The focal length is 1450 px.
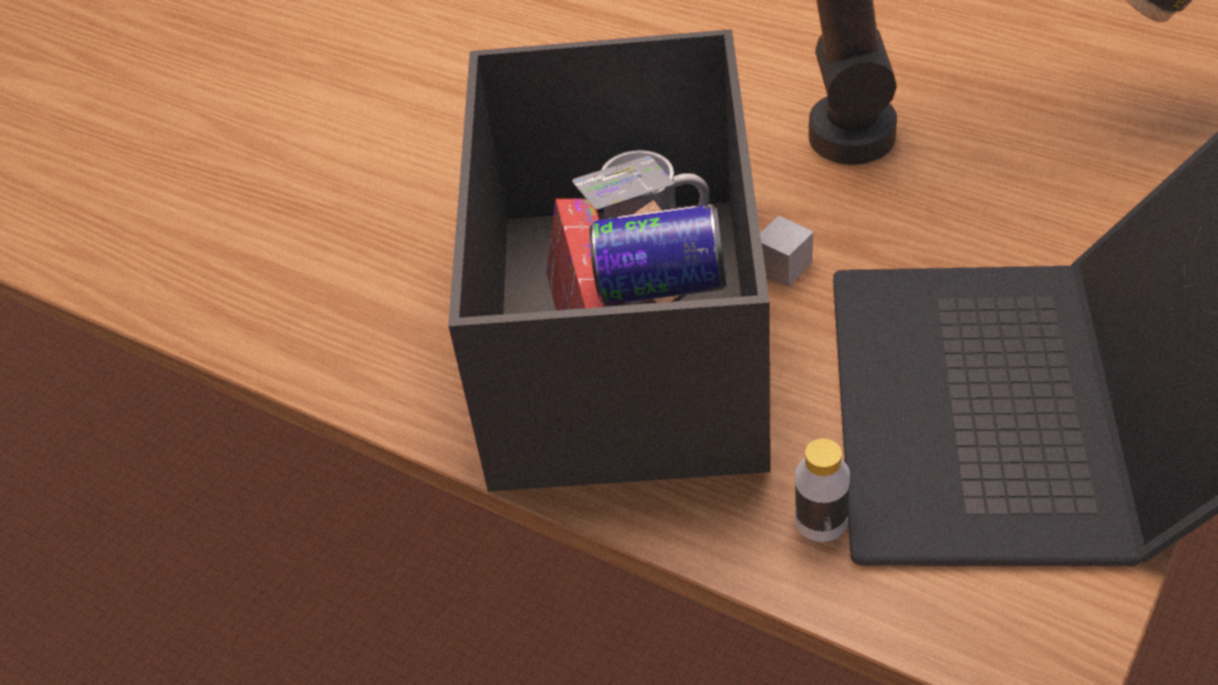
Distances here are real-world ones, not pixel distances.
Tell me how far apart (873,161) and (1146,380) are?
0.433 metres

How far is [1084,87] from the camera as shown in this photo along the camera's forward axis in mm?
1661

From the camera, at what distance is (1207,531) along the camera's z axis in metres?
2.316

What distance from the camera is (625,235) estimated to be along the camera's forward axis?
121.7 cm

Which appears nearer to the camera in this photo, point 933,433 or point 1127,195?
point 933,433

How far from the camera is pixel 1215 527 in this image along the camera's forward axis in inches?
91.33

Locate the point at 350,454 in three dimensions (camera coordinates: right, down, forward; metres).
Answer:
(-0.461, 0.199, 2.580)

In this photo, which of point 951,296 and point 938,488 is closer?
point 938,488

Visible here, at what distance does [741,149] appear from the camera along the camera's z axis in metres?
1.292

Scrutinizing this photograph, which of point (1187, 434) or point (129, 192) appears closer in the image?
point (1187, 434)

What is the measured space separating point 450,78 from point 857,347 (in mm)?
664

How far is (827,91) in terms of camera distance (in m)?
1.534

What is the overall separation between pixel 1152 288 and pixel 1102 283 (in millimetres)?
75

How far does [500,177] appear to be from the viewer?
154.1 cm

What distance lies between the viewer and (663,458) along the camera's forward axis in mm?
1300

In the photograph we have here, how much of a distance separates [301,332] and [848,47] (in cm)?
64.1

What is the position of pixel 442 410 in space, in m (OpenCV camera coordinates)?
(-0.161, 0.066, 1.404)
